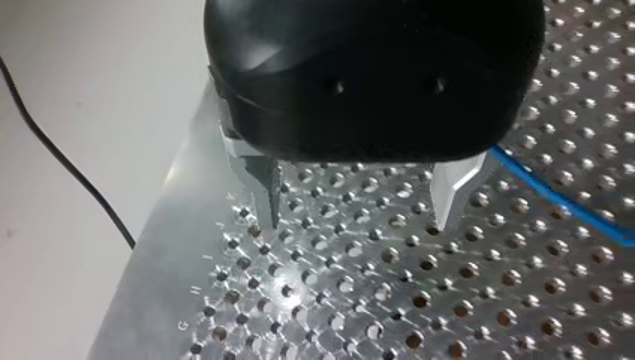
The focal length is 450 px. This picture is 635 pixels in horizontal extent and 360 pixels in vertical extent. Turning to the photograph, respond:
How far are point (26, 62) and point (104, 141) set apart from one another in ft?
1.60

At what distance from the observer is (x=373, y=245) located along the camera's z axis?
0.25 metres

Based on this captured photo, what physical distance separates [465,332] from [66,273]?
85.2 centimetres

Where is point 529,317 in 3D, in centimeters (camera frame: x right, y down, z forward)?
(9.9, 5.9, 21.9)

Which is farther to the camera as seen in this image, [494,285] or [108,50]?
[108,50]

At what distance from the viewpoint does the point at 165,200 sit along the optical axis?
0.29m

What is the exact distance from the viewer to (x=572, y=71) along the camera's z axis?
26.8 centimetres

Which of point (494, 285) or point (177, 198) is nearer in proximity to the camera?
point (494, 285)

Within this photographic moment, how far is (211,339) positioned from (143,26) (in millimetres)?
1374

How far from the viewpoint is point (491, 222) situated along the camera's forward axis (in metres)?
0.24

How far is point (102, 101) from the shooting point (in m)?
1.29

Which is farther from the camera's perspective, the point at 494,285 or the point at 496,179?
the point at 496,179

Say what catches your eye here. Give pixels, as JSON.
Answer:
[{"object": "cable", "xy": [562, 203]}]

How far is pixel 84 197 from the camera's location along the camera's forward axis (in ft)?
3.07

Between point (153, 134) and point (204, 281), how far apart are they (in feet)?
3.38

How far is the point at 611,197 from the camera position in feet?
0.76

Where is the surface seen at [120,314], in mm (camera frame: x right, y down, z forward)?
(-116, 69, 263)

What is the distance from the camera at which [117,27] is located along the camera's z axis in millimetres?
1410
